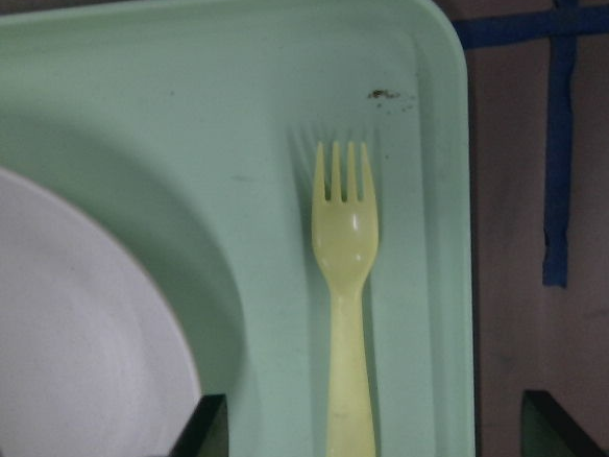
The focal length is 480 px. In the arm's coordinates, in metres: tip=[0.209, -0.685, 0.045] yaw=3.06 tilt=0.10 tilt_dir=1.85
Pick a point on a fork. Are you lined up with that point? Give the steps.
Fork: pixel (344, 225)
Where the gripper would land: (361, 351)
Offset right in the picture ≈ -0.006 m
Offset up in the picture ≈ 0.054 m
Picture right, in the arm's axes = (cos(yaw), sin(yaw)) = (cos(3.06), sin(3.06)) = (-0.997, 0.082)
Picture up, in the arm's axes = (-sin(yaw), cos(yaw)) = (-0.082, -0.997)
Move = offset right × picture right + offset up × picture up = -0.006 × (-0.997, 0.082) + 0.054 × (-0.082, -0.997) = (0.002, -0.054) m
Goal = tip + move = (0.209, -0.685) + (0.002, -0.054) = (0.211, -0.739) m
Distance to move = √(0.002² + (-0.054)²) = 0.054 m
Lined up (within 0.02 m)? 0.054 ≥ 0.02, so no
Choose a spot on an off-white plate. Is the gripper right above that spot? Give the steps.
Off-white plate: pixel (100, 384)
Where the gripper would land: (361, 351)
Offset right in the picture ≈ -0.108 m
Offset up in the picture ≈ -0.010 m
Picture right, in the arm's axes = (cos(yaw), sin(yaw)) = (cos(3.06), sin(3.06)) = (-0.997, 0.082)
Picture up, in the arm's axes = (-sin(yaw), cos(yaw)) = (-0.082, -0.997)
Move = offset right × picture right + offset up × picture up = -0.108 × (-0.997, 0.082) + (-0.010) × (-0.082, -0.997) = (0.108, 0.001) m
Goal = tip + move = (0.209, -0.685) + (0.108, 0.001) = (0.317, -0.684) m
Distance to move = √(0.108² + 0.001²) = 0.108 m
Lined up (within 0.02 m)? 0.108 ≥ 0.02, so no
